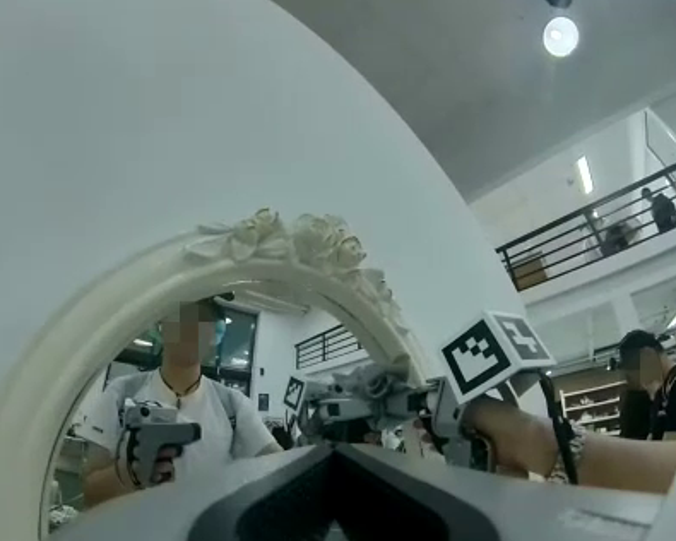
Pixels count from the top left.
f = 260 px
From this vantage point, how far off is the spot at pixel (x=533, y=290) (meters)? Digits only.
3.045
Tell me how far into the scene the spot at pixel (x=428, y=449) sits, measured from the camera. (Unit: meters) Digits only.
0.311
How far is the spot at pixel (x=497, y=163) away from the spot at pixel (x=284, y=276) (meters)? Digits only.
4.608
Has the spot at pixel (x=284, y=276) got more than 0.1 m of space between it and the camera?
yep
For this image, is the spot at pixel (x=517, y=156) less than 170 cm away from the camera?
nope
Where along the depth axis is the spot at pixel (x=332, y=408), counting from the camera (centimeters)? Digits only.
28.4
